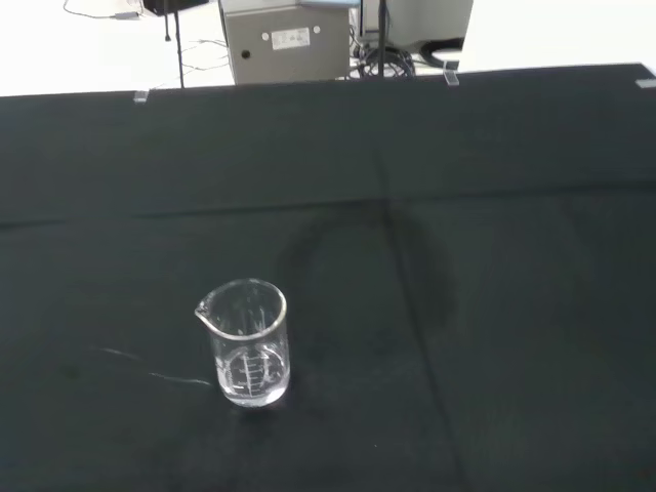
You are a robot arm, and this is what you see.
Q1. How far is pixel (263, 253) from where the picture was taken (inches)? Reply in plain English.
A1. About 27.8 inches.

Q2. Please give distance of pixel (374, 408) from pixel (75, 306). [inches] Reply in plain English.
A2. 12.8 inches or so.

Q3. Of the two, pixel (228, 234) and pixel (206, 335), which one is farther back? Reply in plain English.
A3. Pixel (228, 234) lies farther out.

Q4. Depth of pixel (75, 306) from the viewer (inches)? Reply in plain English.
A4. Estimated at 25.4 inches.

